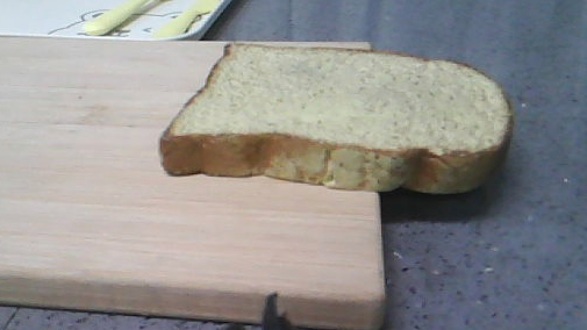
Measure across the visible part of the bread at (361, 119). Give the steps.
Actual size ~ 14.0 cm
Edge pixels: (185, 105), (510, 132)
Size in pixels = sqrt((510 - 185)**2 + (132 - 105)**2) = 326 px
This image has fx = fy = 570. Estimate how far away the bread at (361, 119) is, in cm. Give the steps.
Depth = focal length * actual size / size in pixels = 570 * 14.0 / 326 = 24.5 cm
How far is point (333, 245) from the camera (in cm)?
20.1
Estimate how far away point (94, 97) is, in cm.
31.6
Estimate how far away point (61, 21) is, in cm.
48.2
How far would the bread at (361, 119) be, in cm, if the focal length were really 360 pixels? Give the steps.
Depth = focal length * actual size / size in pixels = 360 * 14.0 / 326 = 15.5 cm
